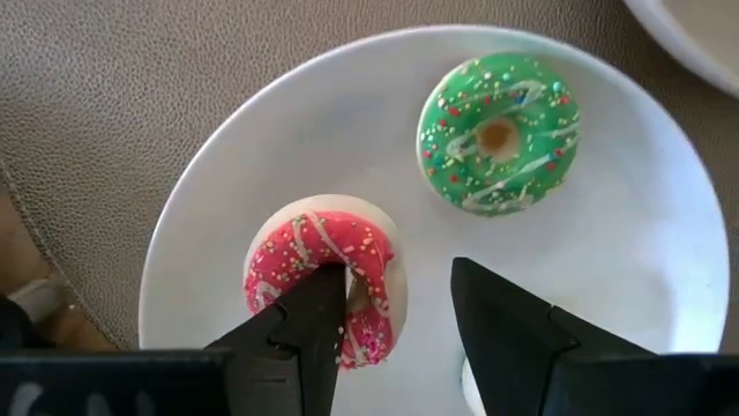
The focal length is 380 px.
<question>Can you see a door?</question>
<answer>No</answer>
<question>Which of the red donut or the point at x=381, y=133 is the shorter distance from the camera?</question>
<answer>The red donut</answer>
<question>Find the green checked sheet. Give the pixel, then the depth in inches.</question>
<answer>No green checked sheet visible</answer>
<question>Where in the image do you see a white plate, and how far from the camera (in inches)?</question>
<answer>x=647, y=231, 5.4 inches</answer>
